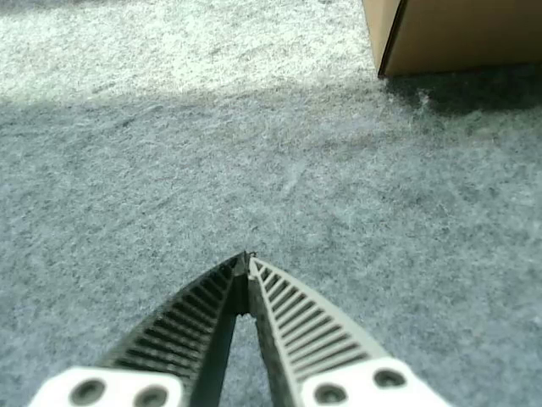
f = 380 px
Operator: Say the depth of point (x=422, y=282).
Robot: Around 154 mm.
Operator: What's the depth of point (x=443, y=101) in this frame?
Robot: Around 182 mm.
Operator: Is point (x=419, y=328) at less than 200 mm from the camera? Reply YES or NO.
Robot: YES.
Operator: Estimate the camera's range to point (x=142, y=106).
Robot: Around 195 mm.
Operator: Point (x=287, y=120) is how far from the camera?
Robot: Around 185 mm.
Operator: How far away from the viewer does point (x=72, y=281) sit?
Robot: Around 166 mm.
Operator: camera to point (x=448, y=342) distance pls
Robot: Around 146 mm.
